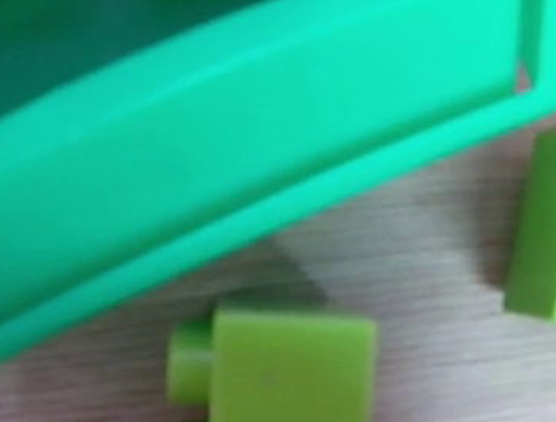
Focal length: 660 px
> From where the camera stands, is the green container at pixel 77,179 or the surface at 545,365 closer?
the green container at pixel 77,179
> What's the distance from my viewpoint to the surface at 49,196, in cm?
6.2 centimeters
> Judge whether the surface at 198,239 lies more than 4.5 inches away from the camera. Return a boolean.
false
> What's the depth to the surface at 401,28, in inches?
2.6 inches
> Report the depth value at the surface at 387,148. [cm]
7.4 centimeters
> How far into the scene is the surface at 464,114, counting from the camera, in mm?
76 millimeters
